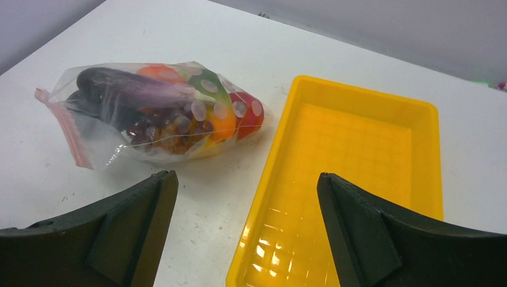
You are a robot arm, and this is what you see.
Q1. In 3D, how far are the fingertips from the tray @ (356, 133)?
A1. 38.7 centimeters

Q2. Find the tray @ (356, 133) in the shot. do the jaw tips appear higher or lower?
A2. lower

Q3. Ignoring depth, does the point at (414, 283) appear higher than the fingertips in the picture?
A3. no

